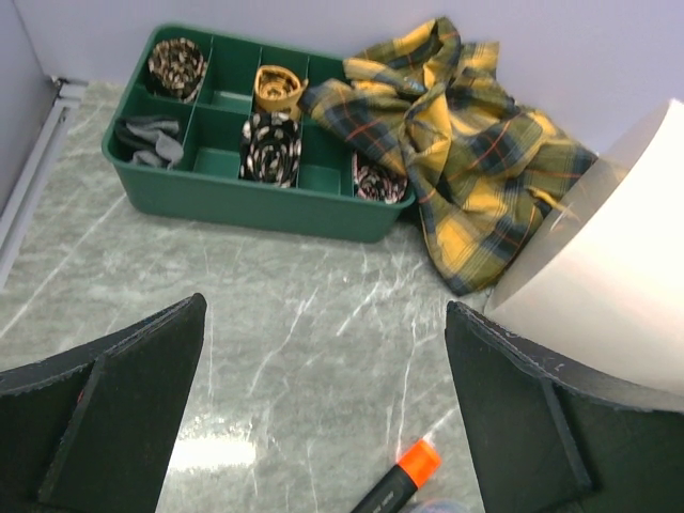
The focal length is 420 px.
Judging by the image, how wide do you think the orange cap is? Reply in plain English.

33 mm, roughly.

